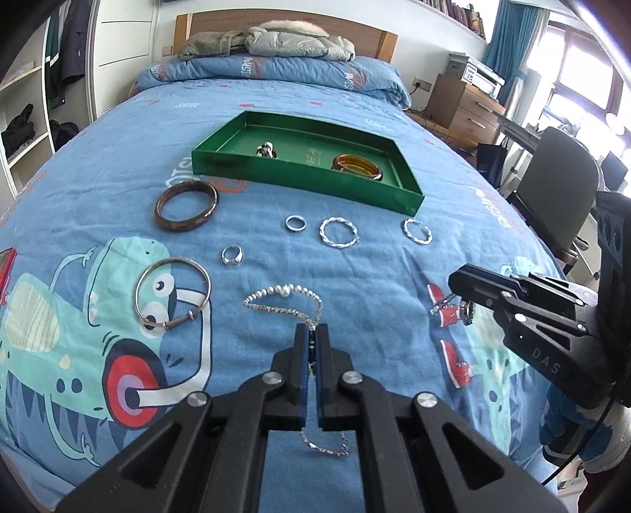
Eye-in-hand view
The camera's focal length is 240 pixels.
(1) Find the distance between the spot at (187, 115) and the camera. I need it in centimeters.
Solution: ~44.1 cm
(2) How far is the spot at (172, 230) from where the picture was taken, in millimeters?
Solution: ~213 mm
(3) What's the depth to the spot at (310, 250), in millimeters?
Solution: ~228 mm
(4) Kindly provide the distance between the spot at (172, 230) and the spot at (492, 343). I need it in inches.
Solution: ~13.9 in
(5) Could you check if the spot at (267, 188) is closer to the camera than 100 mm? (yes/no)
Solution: no
